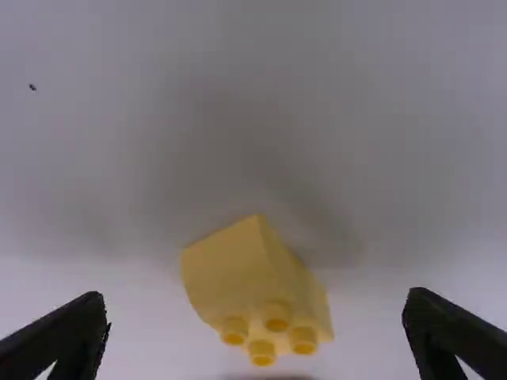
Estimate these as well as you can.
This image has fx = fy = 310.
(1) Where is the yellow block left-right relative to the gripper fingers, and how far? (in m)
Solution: That's 0.002 metres left.
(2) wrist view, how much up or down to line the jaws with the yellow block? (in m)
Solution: Looks like 0.008 metres up.
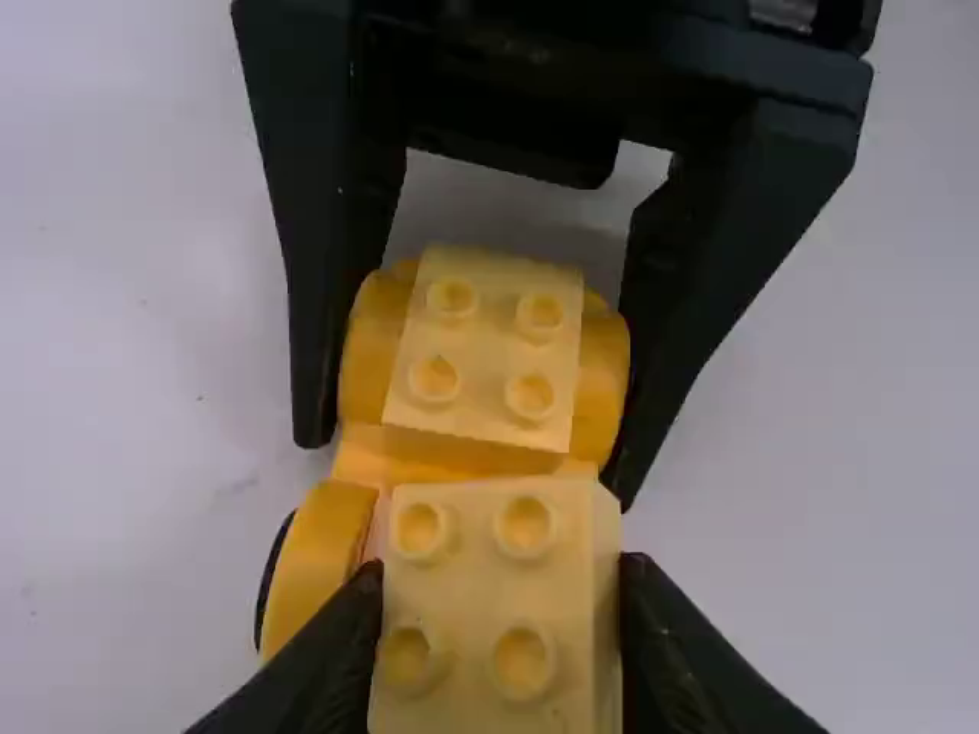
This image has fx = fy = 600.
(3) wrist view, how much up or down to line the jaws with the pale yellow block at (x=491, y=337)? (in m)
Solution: Looks like 0.031 metres up.
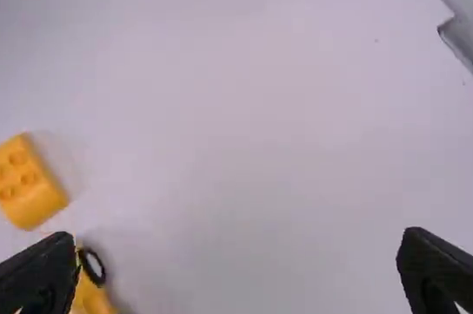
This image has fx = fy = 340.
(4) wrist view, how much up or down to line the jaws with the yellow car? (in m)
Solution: Looks like 0.113 metres down.
